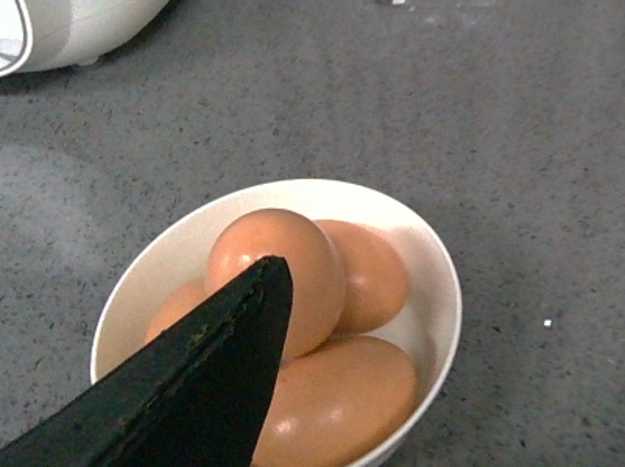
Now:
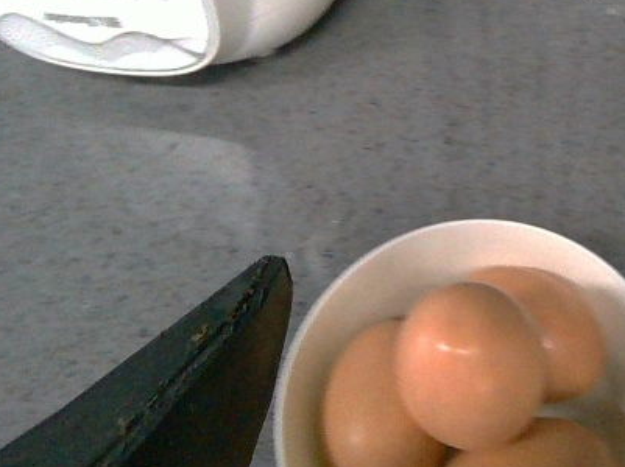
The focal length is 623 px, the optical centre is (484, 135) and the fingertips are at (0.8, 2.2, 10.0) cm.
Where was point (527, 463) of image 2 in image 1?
[329, 366]
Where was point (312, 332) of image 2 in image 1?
[128, 286]
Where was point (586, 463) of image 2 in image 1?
[383, 363]
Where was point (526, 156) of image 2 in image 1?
[348, 141]
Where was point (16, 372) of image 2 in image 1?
out of view
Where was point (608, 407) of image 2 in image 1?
[412, 329]
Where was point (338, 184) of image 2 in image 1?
[166, 175]
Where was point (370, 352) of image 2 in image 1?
[185, 298]
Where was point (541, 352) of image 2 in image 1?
[349, 282]
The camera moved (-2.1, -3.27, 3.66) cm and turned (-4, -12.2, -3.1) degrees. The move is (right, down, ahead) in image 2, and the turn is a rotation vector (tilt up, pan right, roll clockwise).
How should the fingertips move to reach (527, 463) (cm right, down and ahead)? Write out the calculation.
Match in image 1: (329, 366)
Lens distortion: small
Without the rotation = (329, 366) rotated by (4, 12.2, 3.1) degrees = (456, 307)
Disparity in y = 307 - 463 = -156 px
Pixels from centre = 307 - 135 = 172 px
Depth = (focal length * move down - pixels from centre * move ahead) / disparity = (623 * (-3.27) - 172 * 3.66) / (-156) = (-2037.21 - 629.52) / (-156) = -2666.73 / (-156) = 17.1 cm
Right of the camera = (x - centre x) * depth / focal length = (527 - 484) * 17.1 / 623 = 1.2 cm
Down from the camera = (y - centre y) * depth / focal length = (463 - 135) * 17.1 / 623 = 9.0 cm
From the fingertips = (right, down, depth) - fingertips = (1.2, 9.0, 17.1) - (0.8, 2.2, 10.0) = (0.4, 6.8, 7.1) cm
Would closing now pinch that exact spot? no
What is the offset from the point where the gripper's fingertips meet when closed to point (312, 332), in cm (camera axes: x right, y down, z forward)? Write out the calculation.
Match in image 1: (128, 286)
Lens distortion: small
Without the rotation = (128, 286) rotated by (4, 12.2, 3.1) degrees = (285, 215)
Disparity in y = 215 - 332 = -117 px
Pixels from centre = 215 - 135 = 80 px
Depth = (focal length * move down - pixels from centre * move ahead) / disparity = (623 * (-3.27) - 80 * 3.66) / (-117) = (-2037.21 - 292.8) / (-117) = -2330.01 / (-117) = 19.9 cm
Right of the camera = (x - centre x) * depth / focal length = (312 - 484) * 19.9 / 623 = -5.5 cm
Down from the camera = (y - centre y) * depth / focal length = (332 - 135) * 19.9 / 623 = 6.3 cm
From the fingertips = (right, down, depth) - fingertips = (-5.5, 6.3, 19.9) - (0.8, 2.2, 10.0) = (-6.3, 4.1, 9.9) cm
Would closing now pinch that exact spot? no
